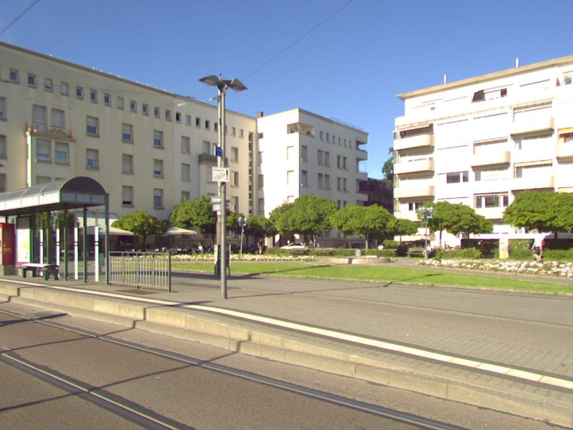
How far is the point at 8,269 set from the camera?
1653cm

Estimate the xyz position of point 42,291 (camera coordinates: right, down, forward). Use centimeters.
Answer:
(-596, 183, 1072)

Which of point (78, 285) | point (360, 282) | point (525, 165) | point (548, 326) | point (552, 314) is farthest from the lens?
point (525, 165)

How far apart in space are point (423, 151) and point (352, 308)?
4701 centimetres

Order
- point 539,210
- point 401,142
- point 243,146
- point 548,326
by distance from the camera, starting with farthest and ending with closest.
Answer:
1. point 243,146
2. point 401,142
3. point 539,210
4. point 548,326

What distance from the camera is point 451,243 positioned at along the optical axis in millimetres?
49745

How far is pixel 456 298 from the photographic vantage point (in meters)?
11.4

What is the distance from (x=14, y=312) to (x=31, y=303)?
0.61m

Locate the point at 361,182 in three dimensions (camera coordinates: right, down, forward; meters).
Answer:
(12.20, -5.08, 73.97)

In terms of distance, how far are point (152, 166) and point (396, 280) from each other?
40.0m

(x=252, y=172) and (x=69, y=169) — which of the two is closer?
(x=69, y=169)

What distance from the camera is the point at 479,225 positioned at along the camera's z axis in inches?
1397

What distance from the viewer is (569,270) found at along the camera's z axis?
1811cm

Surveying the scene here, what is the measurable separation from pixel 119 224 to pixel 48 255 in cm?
2389

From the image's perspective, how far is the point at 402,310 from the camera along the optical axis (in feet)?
28.9

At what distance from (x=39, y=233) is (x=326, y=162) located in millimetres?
52197

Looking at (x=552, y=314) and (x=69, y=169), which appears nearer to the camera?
(x=552, y=314)

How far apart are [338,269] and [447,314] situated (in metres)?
13.1

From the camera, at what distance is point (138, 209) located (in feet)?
160

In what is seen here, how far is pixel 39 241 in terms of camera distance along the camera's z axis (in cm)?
1543

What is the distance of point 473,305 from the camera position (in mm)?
10208

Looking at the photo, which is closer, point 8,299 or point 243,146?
point 8,299

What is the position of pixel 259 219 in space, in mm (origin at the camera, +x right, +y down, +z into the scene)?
(-3318, 585, 54316)
